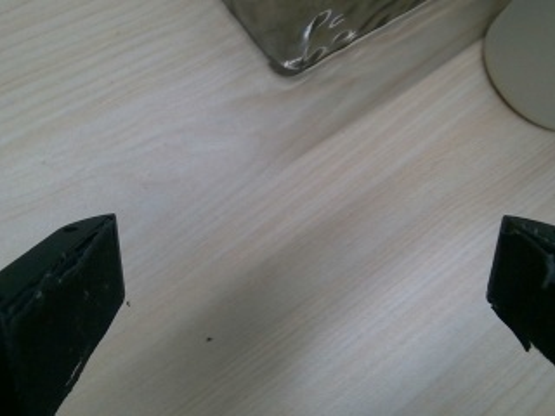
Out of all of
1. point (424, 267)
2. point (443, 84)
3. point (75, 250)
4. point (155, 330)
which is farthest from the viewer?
point (443, 84)

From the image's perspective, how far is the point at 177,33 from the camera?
182 millimetres

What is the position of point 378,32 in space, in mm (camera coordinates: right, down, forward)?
(53, -93, 198)

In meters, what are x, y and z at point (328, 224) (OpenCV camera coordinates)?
(0.022, 0.007, 0.166)

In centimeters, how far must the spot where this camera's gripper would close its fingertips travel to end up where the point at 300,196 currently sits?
5.6

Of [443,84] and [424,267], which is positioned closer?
[424,267]

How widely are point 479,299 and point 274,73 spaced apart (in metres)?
0.14

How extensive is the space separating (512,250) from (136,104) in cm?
15.5

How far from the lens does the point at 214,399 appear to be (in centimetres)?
14.0

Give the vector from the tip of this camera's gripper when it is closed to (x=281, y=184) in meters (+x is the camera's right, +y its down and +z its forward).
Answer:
(-0.006, -0.017, 0.055)

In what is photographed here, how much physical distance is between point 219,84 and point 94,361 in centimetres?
12.9

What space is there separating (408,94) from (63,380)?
185mm

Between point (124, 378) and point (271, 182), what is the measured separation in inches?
3.83

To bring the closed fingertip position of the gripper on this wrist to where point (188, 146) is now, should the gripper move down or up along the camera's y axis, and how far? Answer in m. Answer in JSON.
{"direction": "up", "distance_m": 0.034}

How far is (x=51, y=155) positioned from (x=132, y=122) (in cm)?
3.7

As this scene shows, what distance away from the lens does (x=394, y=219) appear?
17.1 cm

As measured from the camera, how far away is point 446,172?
0.18m

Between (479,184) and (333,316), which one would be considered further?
(479,184)

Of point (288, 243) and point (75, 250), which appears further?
point (288, 243)

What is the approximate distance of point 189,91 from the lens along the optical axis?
0.17 meters

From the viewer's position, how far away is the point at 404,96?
19.0 centimetres

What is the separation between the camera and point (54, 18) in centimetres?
17.5

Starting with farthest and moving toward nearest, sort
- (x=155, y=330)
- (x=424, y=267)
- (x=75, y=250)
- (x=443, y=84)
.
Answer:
(x=443, y=84) > (x=424, y=267) > (x=155, y=330) > (x=75, y=250)

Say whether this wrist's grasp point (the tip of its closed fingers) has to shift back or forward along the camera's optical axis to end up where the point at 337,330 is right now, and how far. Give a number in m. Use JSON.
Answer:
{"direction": "forward", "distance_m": 0.041}

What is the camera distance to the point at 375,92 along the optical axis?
7.40 inches

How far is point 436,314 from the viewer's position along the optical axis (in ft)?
0.53

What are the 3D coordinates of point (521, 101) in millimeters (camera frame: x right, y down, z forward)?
(122, -53, 189)
